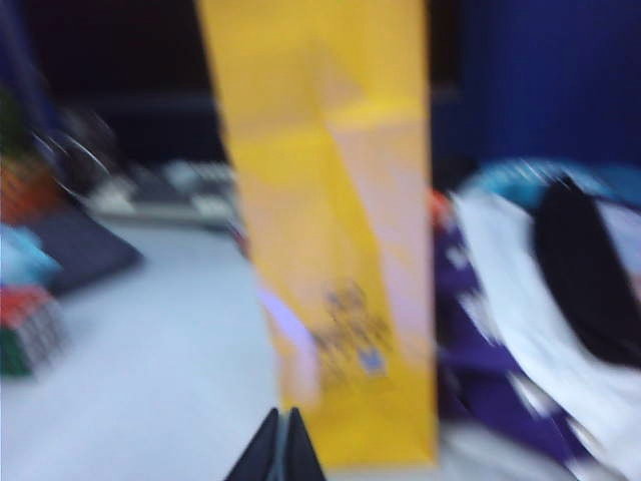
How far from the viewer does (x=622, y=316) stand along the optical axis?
322 mm

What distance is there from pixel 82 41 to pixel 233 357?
1.753ft

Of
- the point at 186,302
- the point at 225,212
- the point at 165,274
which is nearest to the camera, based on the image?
the point at 186,302

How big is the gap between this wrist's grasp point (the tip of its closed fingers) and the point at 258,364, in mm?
316

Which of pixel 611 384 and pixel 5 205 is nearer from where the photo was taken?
pixel 611 384

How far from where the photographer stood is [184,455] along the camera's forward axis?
318 mm

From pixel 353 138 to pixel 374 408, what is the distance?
16.3 centimetres

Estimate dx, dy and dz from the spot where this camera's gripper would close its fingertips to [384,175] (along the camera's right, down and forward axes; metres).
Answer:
(0.037, -0.068, 0.127)

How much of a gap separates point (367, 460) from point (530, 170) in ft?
1.41

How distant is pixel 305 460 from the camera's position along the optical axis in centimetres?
8.0

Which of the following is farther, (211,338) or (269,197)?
(211,338)

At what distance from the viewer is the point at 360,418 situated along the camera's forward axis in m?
0.28

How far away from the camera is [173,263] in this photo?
0.60 m

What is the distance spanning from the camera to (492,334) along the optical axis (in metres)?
0.33

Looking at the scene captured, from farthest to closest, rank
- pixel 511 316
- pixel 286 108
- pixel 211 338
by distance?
pixel 211 338, pixel 511 316, pixel 286 108

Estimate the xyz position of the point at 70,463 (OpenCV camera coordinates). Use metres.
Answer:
(-0.179, 0.157, 0.319)

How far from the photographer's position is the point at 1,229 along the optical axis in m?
0.56

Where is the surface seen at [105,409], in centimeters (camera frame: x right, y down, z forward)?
(-17.6, 13.6, 36.5)

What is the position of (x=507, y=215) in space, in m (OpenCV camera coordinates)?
(0.184, -0.024, 0.465)

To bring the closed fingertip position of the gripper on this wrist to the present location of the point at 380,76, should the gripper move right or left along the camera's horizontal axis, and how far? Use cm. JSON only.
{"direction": "right", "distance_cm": 3.3}

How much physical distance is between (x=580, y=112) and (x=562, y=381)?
0.47 m

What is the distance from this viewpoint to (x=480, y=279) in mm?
368

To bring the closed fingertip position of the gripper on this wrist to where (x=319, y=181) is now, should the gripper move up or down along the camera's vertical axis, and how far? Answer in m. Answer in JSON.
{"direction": "up", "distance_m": 0.065}

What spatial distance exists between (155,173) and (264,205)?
2.078 feet

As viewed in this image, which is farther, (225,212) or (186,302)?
(225,212)

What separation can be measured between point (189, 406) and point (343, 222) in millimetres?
223

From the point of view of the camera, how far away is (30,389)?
39.3 cm
